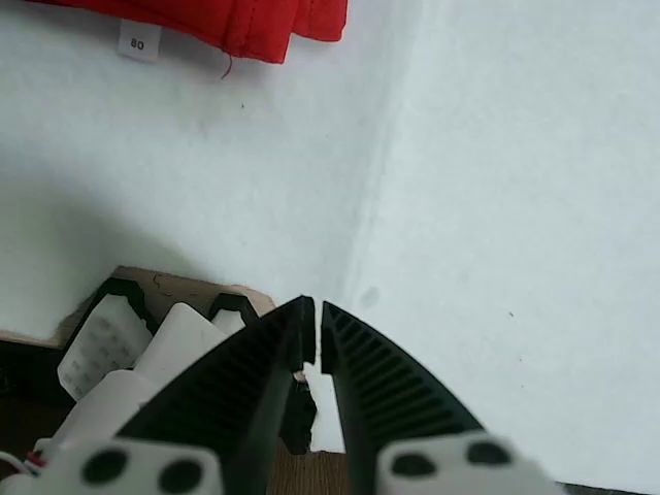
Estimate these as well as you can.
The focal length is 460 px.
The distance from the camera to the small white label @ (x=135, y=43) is 17 cm.
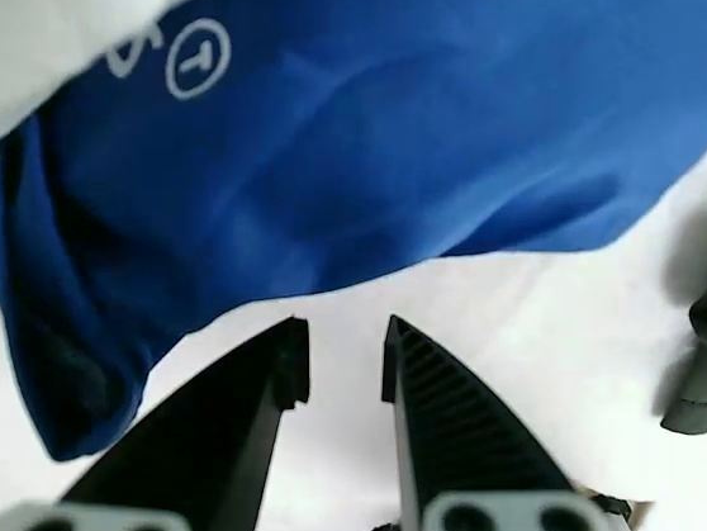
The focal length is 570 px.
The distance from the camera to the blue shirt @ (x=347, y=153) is 8 cm.
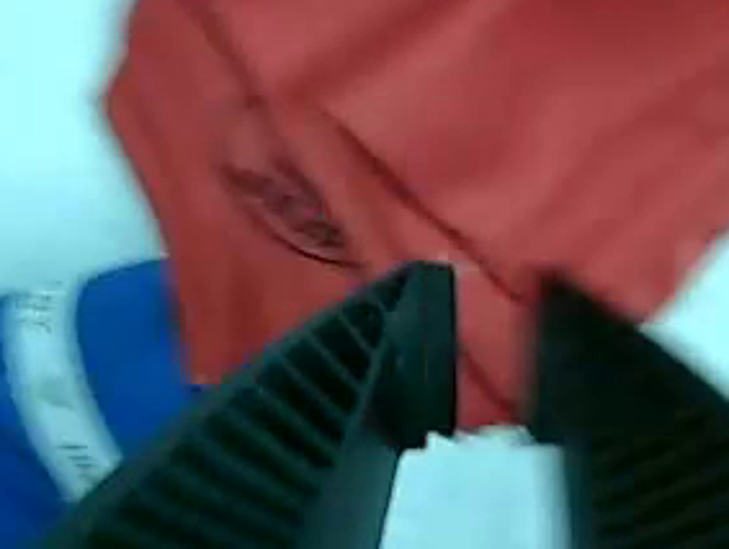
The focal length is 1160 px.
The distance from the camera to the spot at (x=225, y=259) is 19 cm.
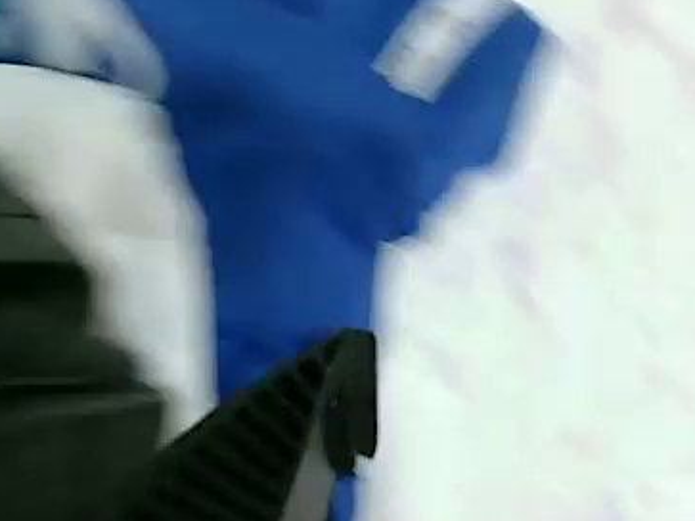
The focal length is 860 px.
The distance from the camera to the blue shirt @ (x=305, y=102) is 19 cm.
